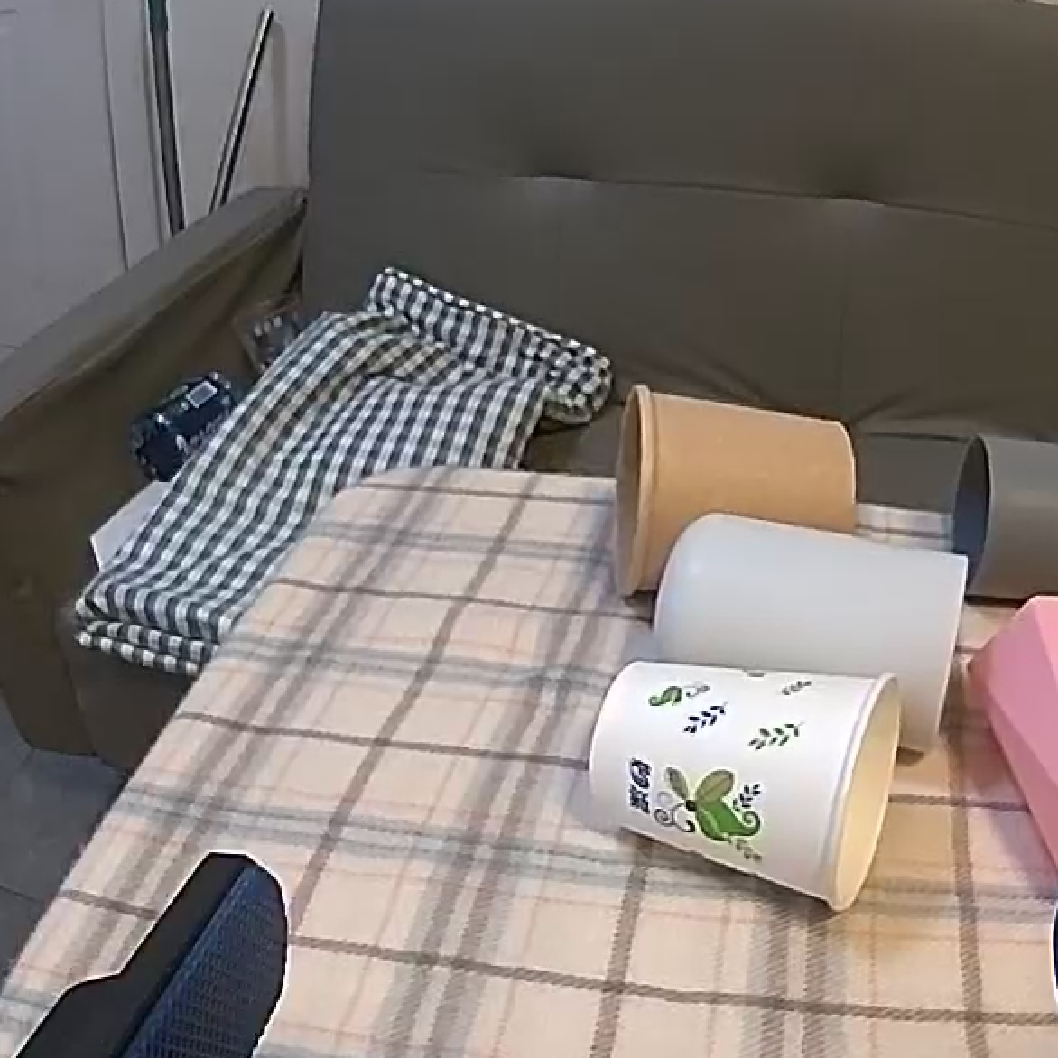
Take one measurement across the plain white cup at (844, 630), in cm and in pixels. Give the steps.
Physical size ≈ 10.2 cm
Endpoints: (661, 580), (953, 660)
Size in the image = sqrt((953 - 661)^2 + (660 - 580)^2) = 303 px
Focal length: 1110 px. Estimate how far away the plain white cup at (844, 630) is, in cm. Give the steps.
Depth = focal length * physical size / size in the image = 1110 * 10.2 / 303 = 37.4 cm
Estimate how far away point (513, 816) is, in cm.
35.6
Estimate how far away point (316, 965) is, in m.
0.298
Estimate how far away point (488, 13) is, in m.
1.014
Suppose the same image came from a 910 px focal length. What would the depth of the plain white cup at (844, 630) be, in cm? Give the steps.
Depth = focal length * physical size / size in the image = 910 * 10.2 / 303 = 30.6 cm
